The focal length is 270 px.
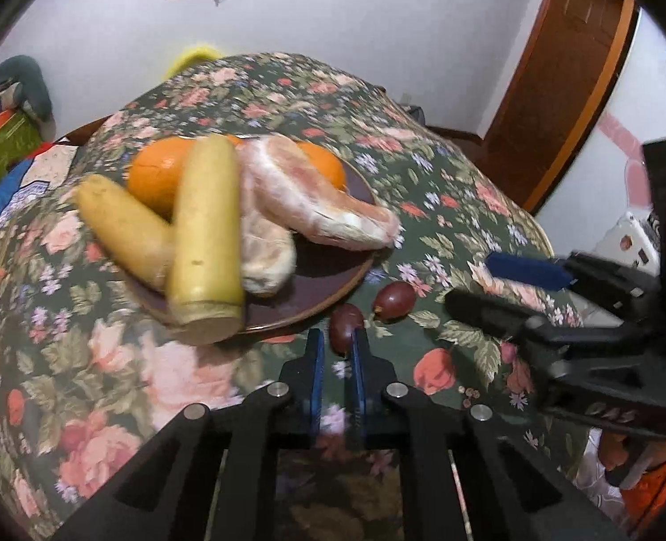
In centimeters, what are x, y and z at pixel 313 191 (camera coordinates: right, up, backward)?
(-1.0, 4.0, -13.7)

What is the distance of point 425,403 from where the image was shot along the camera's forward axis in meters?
0.069

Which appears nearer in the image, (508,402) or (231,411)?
(231,411)

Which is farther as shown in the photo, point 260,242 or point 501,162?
point 501,162

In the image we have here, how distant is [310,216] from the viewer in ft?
0.428

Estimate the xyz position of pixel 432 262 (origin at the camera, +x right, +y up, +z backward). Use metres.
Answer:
(0.070, 0.005, -0.183)

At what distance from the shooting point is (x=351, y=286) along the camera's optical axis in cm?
14.8

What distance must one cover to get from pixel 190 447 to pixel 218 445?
14 millimetres

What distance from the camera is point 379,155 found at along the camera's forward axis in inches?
10.45

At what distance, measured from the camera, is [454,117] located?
67.78 inches

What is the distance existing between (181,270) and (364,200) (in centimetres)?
14.2

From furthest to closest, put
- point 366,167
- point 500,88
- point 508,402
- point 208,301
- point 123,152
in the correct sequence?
point 500,88 > point 123,152 > point 366,167 > point 508,402 > point 208,301

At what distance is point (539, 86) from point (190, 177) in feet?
7.255

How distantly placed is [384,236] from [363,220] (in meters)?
0.019

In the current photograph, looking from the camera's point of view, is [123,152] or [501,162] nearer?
[123,152]

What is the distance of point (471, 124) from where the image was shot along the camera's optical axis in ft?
5.934

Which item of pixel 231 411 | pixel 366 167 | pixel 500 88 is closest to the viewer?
pixel 231 411

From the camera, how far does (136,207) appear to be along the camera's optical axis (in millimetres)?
124

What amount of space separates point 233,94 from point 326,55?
1.126 m

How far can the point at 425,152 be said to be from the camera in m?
0.295

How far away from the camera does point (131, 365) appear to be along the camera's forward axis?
0.110 meters

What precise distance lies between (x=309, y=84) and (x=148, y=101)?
1.118 feet

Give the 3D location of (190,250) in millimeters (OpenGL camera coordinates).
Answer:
(-59, 8, -102)
